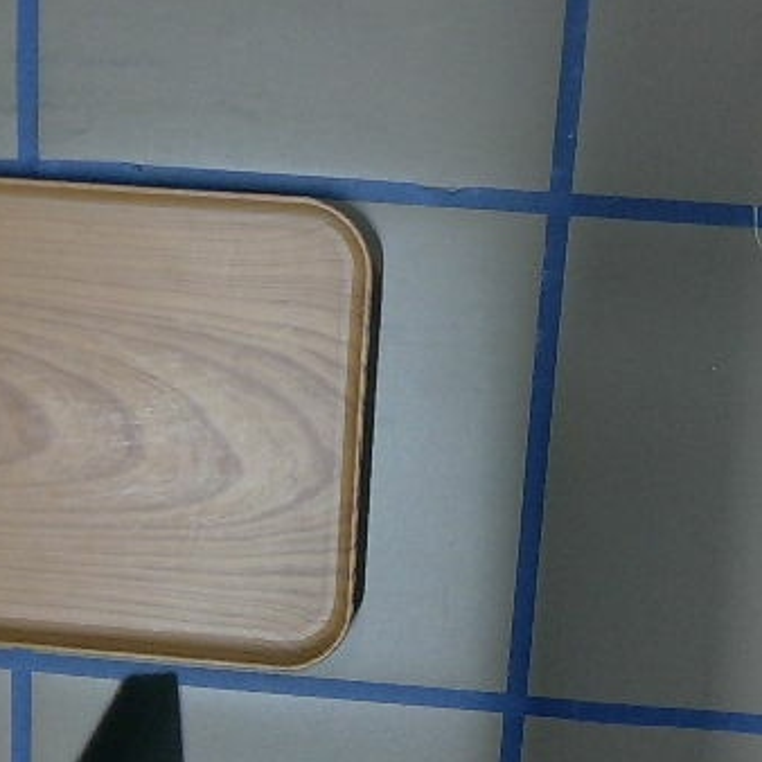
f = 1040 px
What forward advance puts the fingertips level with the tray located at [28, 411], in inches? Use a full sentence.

For the fingertips to be even with the tray located at [28, 411], the arm must advance 13.2 inches.

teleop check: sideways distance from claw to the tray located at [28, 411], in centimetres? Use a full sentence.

Laterally, the tray located at [28, 411] lies away from the gripper tips by 19.5 centimetres left.

